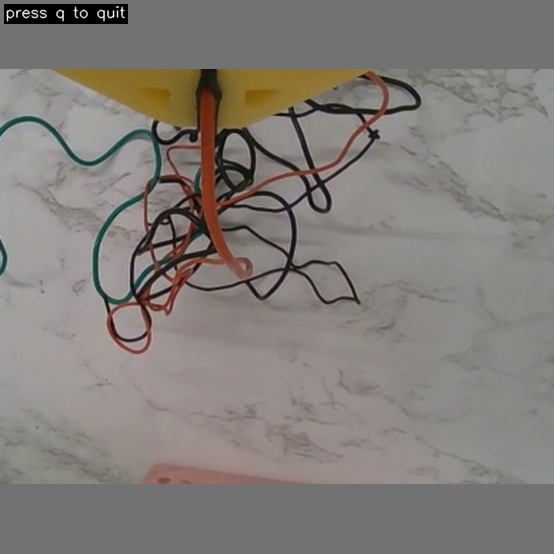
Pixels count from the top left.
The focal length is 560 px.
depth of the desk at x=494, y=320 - 332 millimeters
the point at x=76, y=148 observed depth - 335 millimeters
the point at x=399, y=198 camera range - 320 millimeters
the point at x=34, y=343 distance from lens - 374 millimeters
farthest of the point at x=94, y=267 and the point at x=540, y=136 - the point at x=94, y=267
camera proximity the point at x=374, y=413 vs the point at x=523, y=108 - the point at x=523, y=108
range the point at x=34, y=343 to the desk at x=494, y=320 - 296 millimeters
